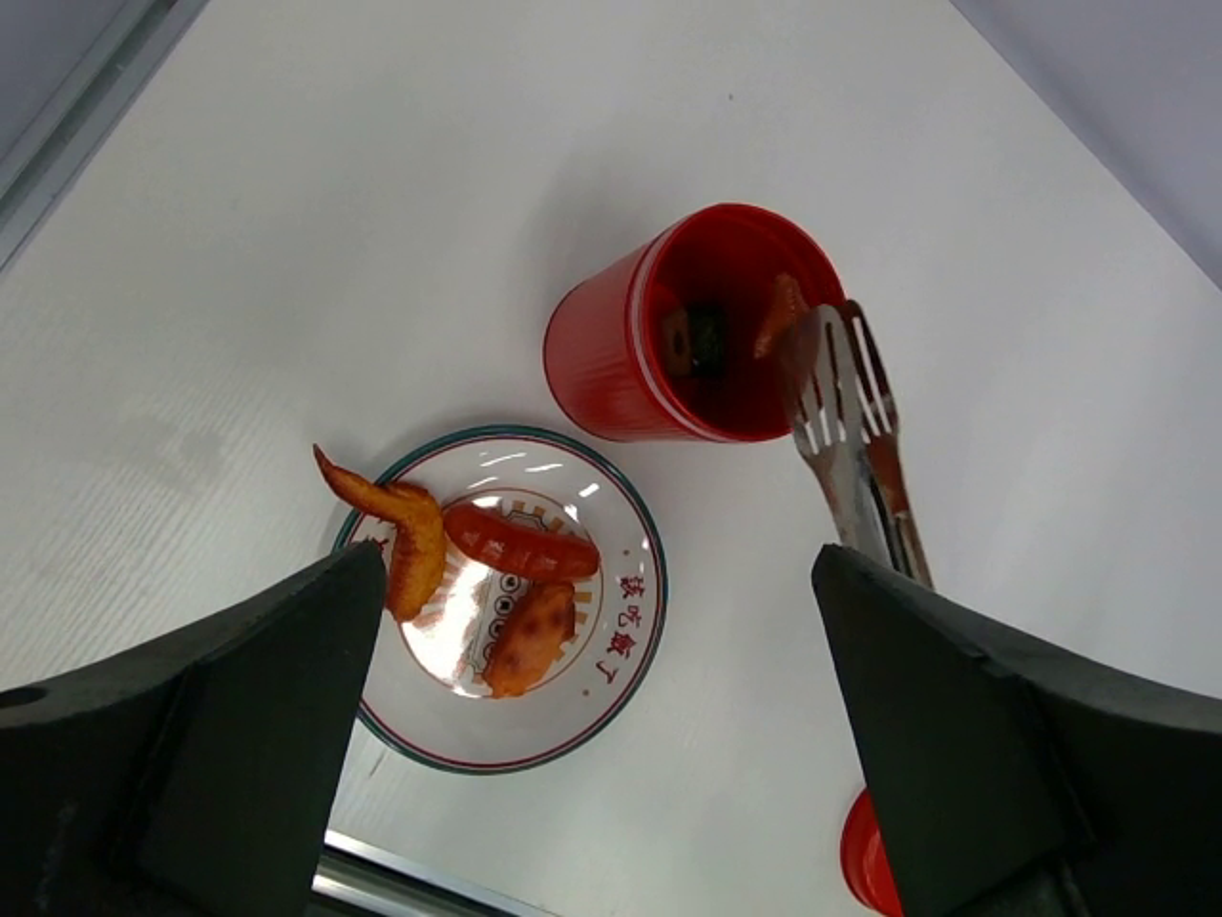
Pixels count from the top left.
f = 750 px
Give your best guess for how wide the red sausage at x=541, y=554 is. (Unit: centimeters) No need to be exact.
approx. 3cm
What's your best estimate of how long the red sausage at x=541, y=554 is (centimeters)? No need to be exact.
approx. 9cm
Q: distance between the plate at x=426, y=702 and the red sausage at x=541, y=554 (centimeters)? No need to be exact.
approx. 11cm
